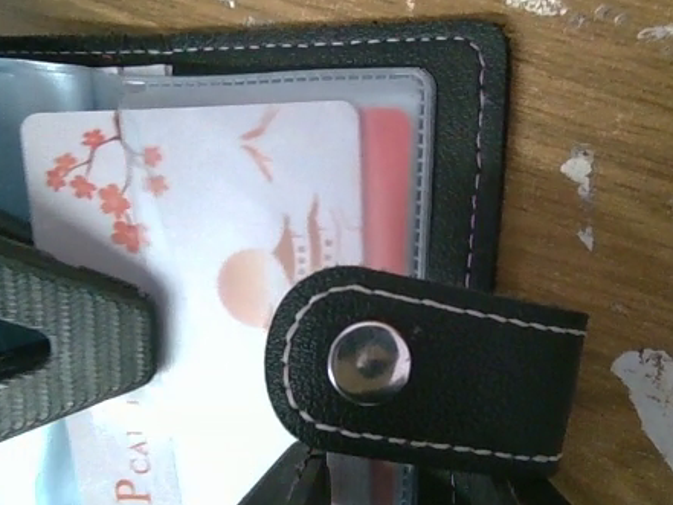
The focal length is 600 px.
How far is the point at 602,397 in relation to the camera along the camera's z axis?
0.278ft

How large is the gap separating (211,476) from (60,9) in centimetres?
9.3

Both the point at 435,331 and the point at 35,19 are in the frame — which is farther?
the point at 35,19

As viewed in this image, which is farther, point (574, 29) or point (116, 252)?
point (116, 252)

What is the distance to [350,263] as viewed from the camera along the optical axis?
0.298ft

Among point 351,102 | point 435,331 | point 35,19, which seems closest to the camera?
point 435,331

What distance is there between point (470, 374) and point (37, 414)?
70 mm

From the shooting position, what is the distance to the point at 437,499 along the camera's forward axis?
0.307 feet

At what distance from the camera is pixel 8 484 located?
124mm

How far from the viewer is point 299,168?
93 millimetres

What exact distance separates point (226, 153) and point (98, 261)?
0.030 m

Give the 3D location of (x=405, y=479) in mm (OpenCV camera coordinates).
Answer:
(11, 36, 94)

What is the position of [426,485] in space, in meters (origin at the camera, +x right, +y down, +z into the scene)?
(0.014, 0.037, 0.094)

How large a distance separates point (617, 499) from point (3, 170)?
4.63 inches

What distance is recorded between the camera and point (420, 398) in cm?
7.0

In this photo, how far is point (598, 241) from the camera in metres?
0.083

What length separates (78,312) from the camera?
0.318ft

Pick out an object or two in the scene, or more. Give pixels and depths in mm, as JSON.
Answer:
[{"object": "whitish card", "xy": [214, 205], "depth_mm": 99}, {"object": "snap strap", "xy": [426, 365], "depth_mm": 70}, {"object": "red card", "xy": [388, 159], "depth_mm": 88}]
